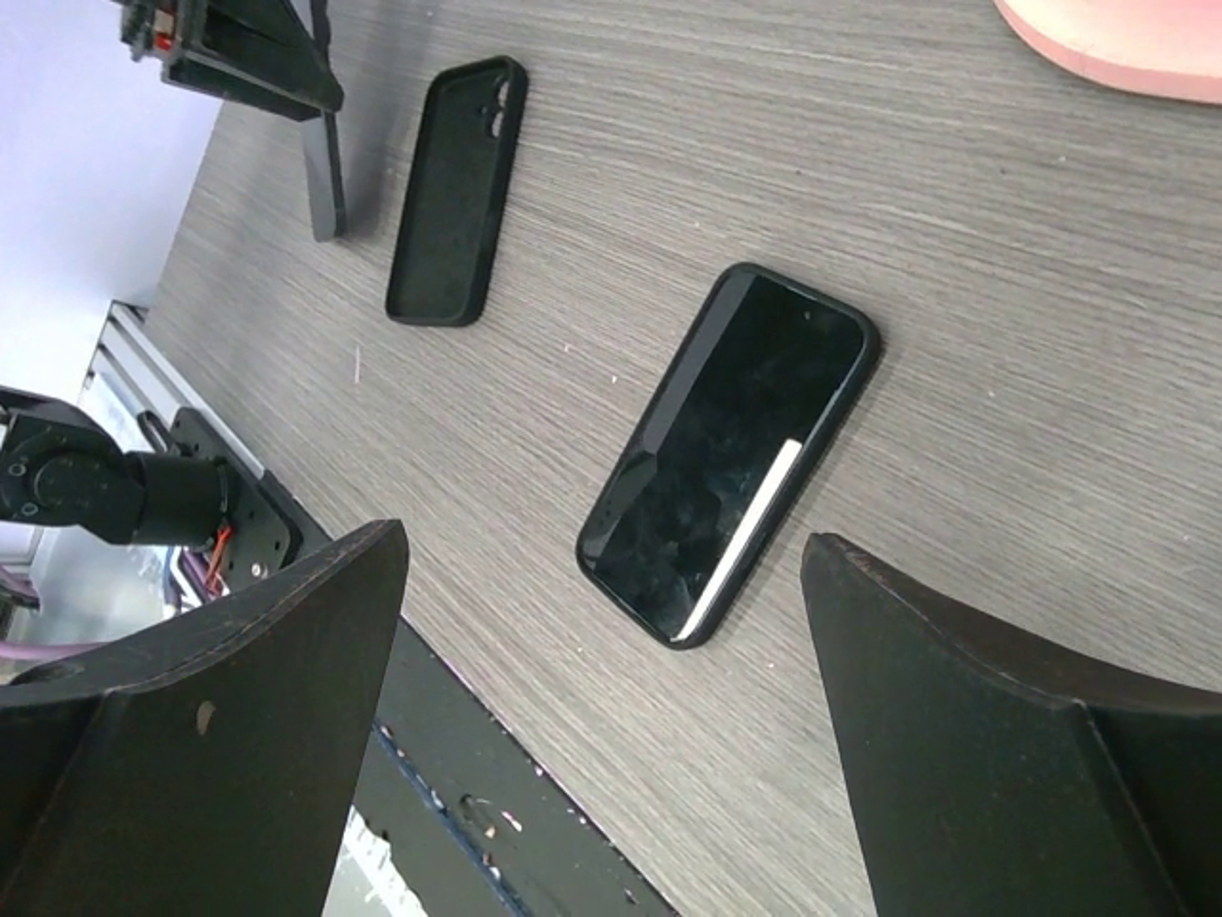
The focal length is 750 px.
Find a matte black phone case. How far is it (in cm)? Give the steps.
Position in the image: (461, 163)
Endpoints: (430, 324), (483, 62)
Span in the image = √((483 − 430)² + (324 − 62)²) = 267 px
Actual span ≈ 15.2 cm
Distance = focal length × actual span ÷ span in the image = 750 × 15.2 ÷ 267 = 42.7 cm
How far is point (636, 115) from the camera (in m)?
0.36
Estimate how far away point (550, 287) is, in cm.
37.7
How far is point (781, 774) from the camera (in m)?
0.28
